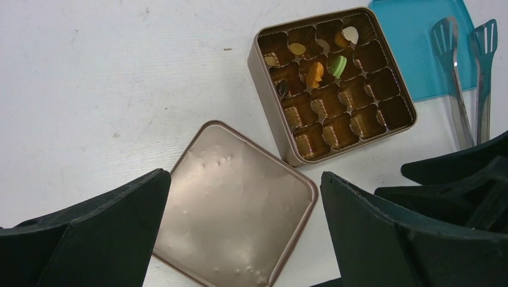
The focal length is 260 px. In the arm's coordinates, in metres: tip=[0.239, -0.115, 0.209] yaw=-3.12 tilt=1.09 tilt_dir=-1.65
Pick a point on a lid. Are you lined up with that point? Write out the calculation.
Lid: at (242, 198)
Where the gripper would land if it went straight down: (221, 187)
Offset right in the image ≈ 0.028 m
Offset up in the image ≈ -0.014 m
Image right, in the arm's axes = (cos(yaw), sin(yaw)) = (cos(-3.12), sin(-3.12)) = (-1.000, -0.022)
Image up, in the arm's axes = (-sin(yaw), cos(yaw)) = (0.022, -1.000)
Move = offset right × image right + offset up × image up = 0.028 × (-1.000, -0.022) + (-0.014) × (0.022, -1.000) = (-0.028, 0.013) m
New position = tip + move = (0.239, -0.115) + (-0.028, 0.013) = (0.211, -0.102) m
Length of the move = √((-0.028)² + 0.013²) = 0.031 m
Lined up (within 0.02 m)? 0.031 ≥ 0.02, so no
